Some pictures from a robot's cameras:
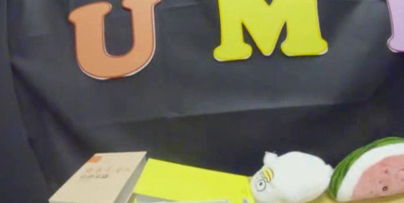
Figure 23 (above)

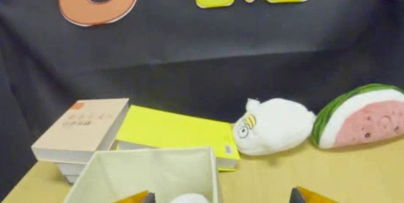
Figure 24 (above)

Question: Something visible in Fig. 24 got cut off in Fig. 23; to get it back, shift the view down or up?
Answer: Down

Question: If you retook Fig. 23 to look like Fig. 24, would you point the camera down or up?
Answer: Down

